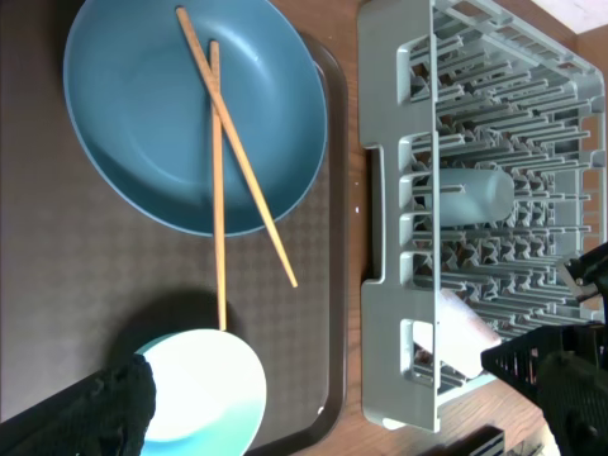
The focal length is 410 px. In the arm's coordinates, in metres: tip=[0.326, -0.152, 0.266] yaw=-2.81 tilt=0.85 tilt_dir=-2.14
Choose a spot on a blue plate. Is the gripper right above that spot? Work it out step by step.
Blue plate: at (136, 95)
Going straight down, the gripper lands at: (94, 279)
Gap right in the image ≈ 0.024 m
Gap up in the image ≈ 0.139 m
Image right, in the arm's axes = (cos(yaw), sin(yaw)) = (cos(-2.81), sin(-2.81)) = (-0.946, -0.326)
Image up, in the arm's axes = (-sin(yaw), cos(yaw)) = (0.326, -0.946)
Move = gap right × image right + gap up × image up = 0.024 × (-0.946, -0.326) + 0.139 × (0.326, -0.946) = (0.023, -0.139) m
Goal = tip + move = (0.326, -0.152) + (0.023, -0.139) = (0.349, -0.291) m
Distance to move = √(0.023² + (-0.139)²) = 0.141 m
Lined up (within 0.02 m)? 0.141 ≥ 0.02, so no
